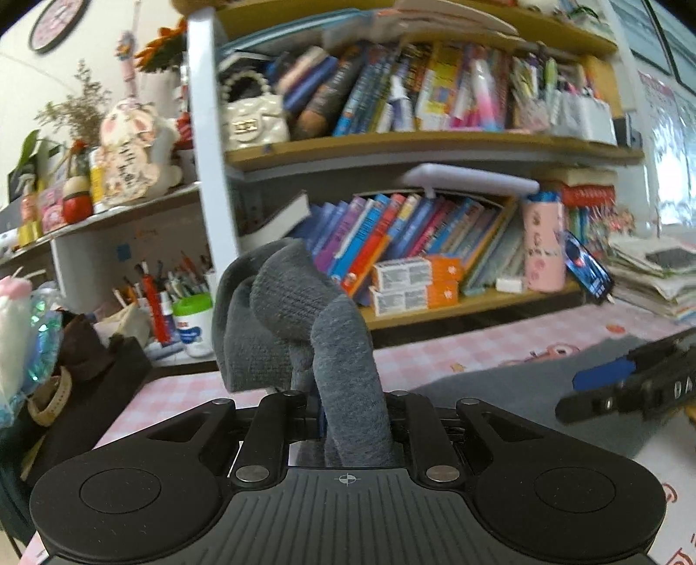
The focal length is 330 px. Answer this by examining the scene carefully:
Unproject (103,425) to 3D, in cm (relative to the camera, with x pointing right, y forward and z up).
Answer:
(-34.3, 32.9, -17.6)

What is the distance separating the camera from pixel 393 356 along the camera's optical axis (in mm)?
470

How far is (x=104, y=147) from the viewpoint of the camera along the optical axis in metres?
0.377

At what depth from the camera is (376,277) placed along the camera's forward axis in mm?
509

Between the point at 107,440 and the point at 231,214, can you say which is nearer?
the point at 107,440

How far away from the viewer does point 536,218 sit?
1.609 ft

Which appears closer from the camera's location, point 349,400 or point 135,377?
point 349,400

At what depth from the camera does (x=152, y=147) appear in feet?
1.231

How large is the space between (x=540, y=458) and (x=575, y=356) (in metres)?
0.341

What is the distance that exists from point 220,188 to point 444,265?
0.367 metres

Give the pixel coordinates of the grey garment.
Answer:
[300, 304]

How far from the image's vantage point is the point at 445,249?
55.7 cm

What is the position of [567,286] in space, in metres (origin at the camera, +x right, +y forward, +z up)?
(0.428, 0.531, 0.025)

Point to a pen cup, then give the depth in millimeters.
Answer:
(192, 321), 521 millimeters

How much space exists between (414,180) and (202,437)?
49.6cm

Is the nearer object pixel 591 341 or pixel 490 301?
pixel 591 341

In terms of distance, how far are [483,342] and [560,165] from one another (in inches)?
18.19

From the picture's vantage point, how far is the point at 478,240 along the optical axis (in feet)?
1.827

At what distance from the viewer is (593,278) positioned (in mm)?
517
